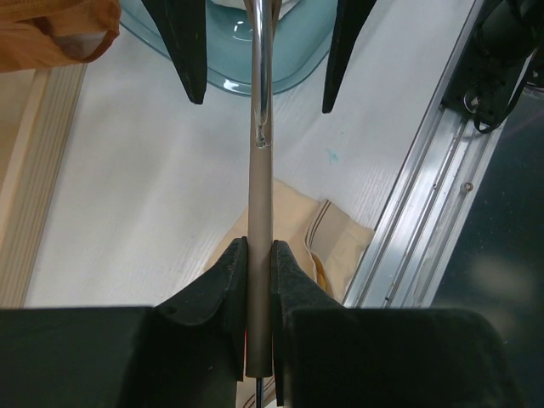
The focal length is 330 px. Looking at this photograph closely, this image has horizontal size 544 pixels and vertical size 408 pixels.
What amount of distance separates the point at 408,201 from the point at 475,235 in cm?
8.4

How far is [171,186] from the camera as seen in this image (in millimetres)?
379

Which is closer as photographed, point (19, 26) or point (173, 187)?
point (19, 26)

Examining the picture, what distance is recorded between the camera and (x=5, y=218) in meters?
0.322

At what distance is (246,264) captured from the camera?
12.2cm

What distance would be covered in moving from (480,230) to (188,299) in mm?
388

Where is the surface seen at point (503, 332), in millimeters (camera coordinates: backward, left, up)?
(-361, -251, -136)

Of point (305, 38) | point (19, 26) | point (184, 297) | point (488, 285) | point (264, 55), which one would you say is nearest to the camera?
point (184, 297)

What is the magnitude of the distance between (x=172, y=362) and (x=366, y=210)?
1.163ft

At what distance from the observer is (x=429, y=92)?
0.394 metres

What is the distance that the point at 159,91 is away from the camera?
1.288ft

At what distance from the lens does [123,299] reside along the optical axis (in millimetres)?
364

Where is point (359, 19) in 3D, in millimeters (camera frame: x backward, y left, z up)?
(-122, -32, 70)

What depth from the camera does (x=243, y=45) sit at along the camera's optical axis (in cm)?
39.7

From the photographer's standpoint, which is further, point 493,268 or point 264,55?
point 493,268

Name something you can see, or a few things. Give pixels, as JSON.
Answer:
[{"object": "wooden hanger rod", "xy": [258, 195]}]

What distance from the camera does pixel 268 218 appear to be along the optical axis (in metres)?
0.136

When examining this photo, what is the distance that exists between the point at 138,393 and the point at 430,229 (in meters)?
0.391
